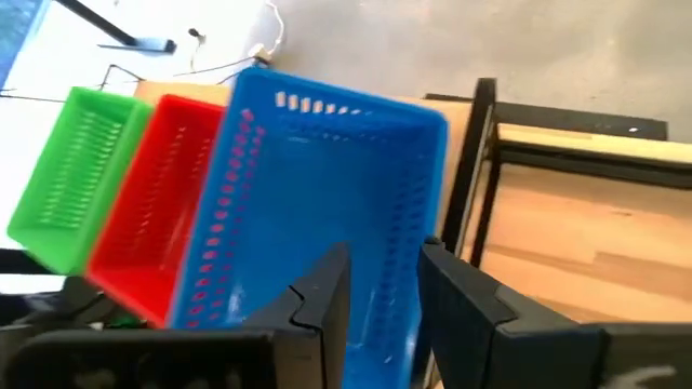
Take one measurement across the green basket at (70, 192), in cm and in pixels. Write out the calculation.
True size ≈ 16.3 cm
Edges: (39, 262), (112, 96)
Size in the image = √((112 - 39)² + (262 - 96)²) = 181 px
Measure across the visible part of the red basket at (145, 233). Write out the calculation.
True size ≈ 16.1 cm
Edges: (123, 304), (181, 97)
Size in the image = √((181 - 123)² + (304 - 97)²) = 215 px
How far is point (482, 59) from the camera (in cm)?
130.8
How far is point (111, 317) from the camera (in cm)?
49.1
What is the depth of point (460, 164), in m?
0.214
